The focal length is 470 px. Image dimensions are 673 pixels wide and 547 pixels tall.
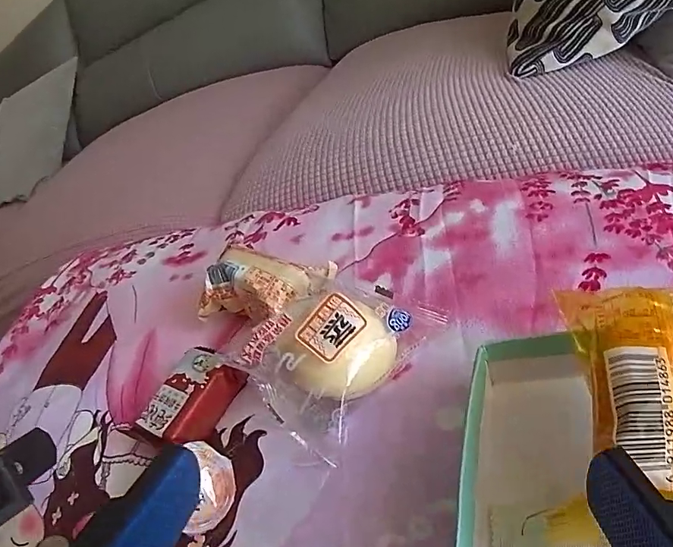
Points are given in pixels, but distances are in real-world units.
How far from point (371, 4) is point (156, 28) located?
0.55 metres

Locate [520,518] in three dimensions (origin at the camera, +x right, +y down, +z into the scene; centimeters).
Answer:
(7.4, 10.1, 16.2)

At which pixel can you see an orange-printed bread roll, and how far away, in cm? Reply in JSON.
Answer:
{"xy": [256, 285], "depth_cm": 28.3}

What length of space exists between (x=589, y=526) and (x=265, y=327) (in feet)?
0.58

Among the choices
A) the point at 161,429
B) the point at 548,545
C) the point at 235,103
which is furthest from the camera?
the point at 235,103

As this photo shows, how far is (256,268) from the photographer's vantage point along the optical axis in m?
0.29

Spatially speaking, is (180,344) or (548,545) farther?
(180,344)

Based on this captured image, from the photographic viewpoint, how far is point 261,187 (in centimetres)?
50.3

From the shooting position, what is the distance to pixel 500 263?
275 mm

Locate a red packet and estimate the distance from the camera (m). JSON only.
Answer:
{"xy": [188, 395], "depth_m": 0.261}

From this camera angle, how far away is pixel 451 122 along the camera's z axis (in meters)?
0.42

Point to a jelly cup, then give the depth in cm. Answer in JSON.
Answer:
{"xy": [211, 486], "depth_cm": 22.0}

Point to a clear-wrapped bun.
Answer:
(340, 350)

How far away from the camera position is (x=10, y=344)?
0.42 meters

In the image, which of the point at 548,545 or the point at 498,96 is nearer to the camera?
the point at 548,545

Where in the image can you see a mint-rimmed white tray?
[457, 498]

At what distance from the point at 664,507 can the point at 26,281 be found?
0.86m

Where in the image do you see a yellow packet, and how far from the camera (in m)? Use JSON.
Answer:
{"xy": [647, 384], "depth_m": 0.128}

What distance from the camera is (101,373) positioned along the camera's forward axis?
32.7 centimetres

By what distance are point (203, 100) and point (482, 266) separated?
0.78 meters

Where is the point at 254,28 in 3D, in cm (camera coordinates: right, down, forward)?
(-18.6, -52.4, 89.3)

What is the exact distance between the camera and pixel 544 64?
41.4 centimetres

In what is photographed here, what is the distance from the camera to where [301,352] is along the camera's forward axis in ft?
0.73
